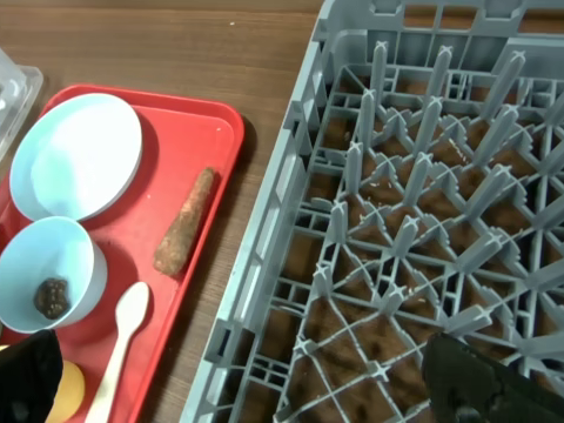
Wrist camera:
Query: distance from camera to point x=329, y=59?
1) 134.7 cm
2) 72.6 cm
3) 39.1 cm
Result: 3
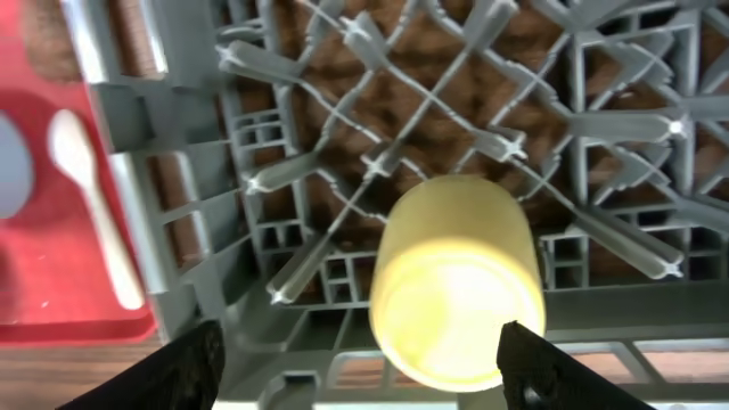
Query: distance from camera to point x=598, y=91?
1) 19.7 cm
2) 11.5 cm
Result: 1
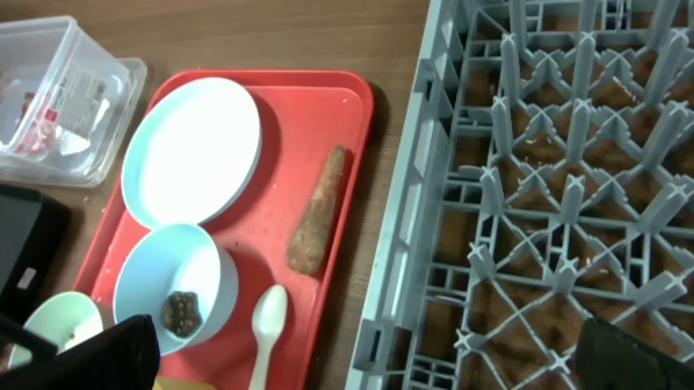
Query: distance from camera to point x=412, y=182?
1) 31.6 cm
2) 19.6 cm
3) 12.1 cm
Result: 1
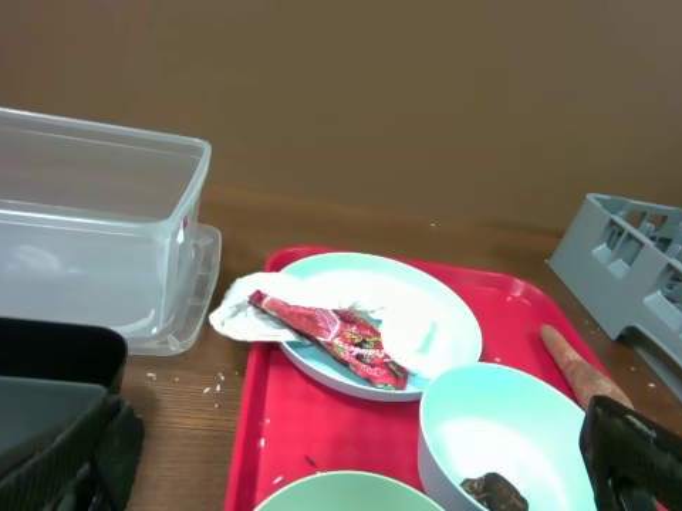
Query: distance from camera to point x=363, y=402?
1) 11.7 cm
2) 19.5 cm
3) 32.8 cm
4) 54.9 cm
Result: 3
